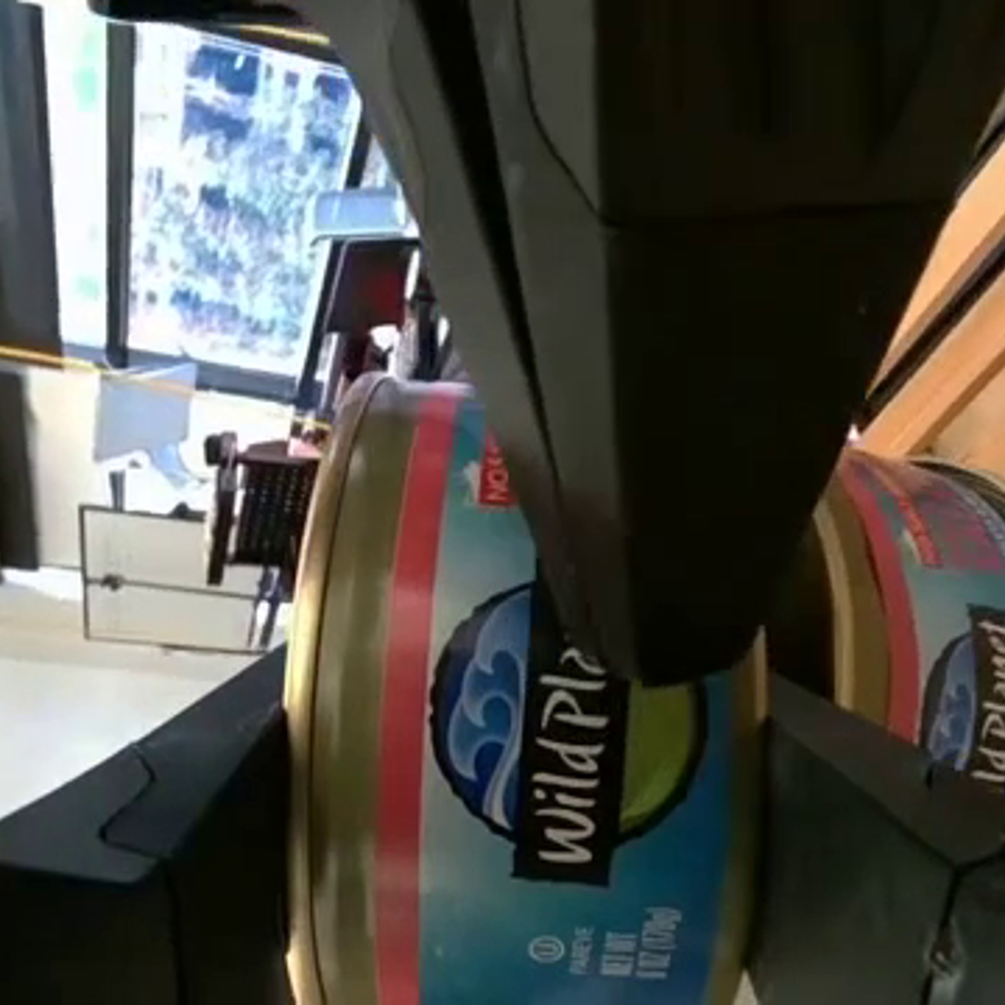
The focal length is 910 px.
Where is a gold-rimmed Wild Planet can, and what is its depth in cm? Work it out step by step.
Position in the image: (526, 794)
Edge pixels: (288, 692), (763, 692)
Apparent span = 763 - 288 = 475 px
Real span ≈ 4.4 cm
Distance = focal length * real span / apparent span = 910 * 4.4 / 475 = 8.4 cm
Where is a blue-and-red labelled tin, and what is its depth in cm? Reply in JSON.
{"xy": [992, 665], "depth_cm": 10.5}
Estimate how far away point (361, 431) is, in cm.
9.4
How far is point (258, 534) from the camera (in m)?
2.428
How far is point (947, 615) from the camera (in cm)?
10.6
